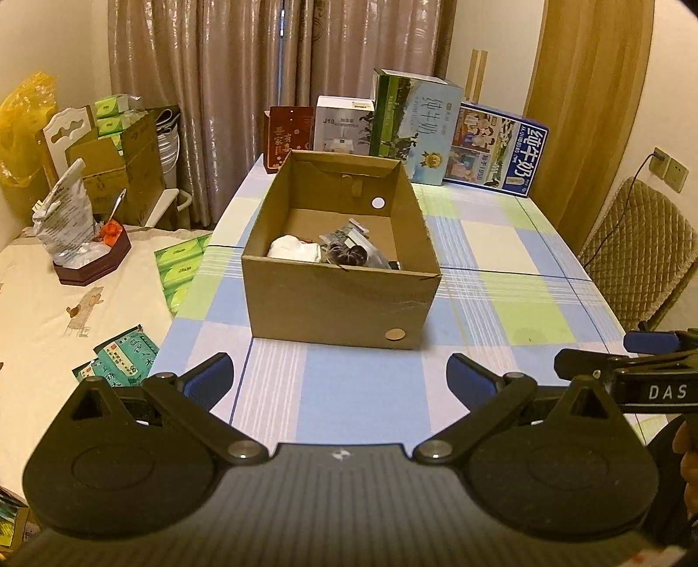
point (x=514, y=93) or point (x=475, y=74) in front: Point (x=514, y=93).
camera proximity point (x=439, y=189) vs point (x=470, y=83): Point (x=439, y=189).
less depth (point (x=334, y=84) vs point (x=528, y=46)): Point (x=528, y=46).
